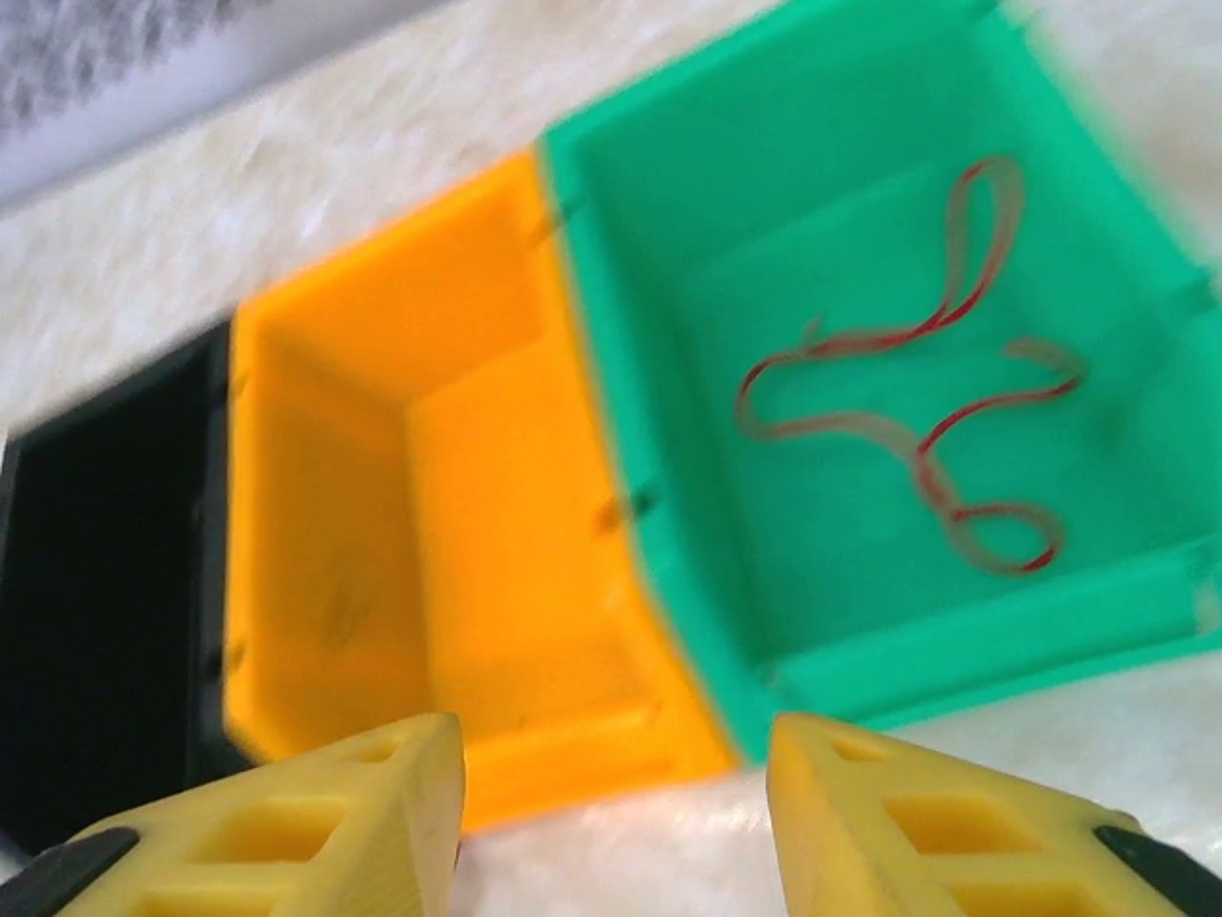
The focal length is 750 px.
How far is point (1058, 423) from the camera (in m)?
0.206
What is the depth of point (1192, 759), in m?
0.175
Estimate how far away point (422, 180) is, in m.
0.362
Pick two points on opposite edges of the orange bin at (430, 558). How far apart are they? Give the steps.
Physical size ≈ 17.9 cm
Opposite edges: (321, 265), (506, 817)
Apparent size = √((506 - 321)² + (817 - 265)²) = 582 px
